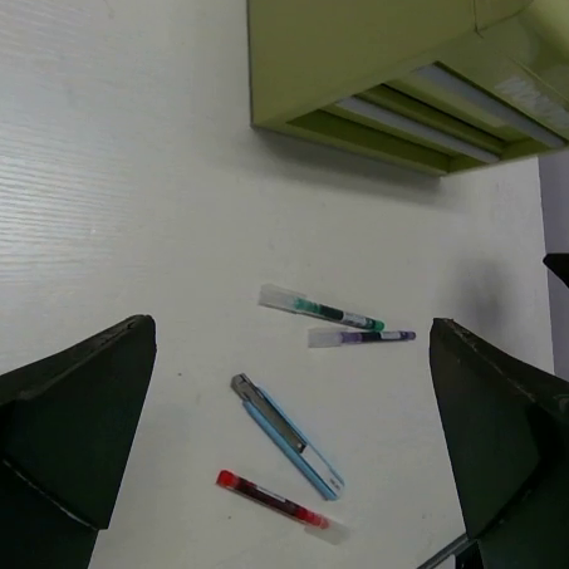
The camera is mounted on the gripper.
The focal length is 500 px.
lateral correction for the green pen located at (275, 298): Left.
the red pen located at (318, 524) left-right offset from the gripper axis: Right 14 mm.
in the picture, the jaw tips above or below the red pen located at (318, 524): Above.
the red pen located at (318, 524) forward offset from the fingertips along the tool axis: 8 mm.
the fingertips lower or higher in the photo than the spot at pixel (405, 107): Lower.
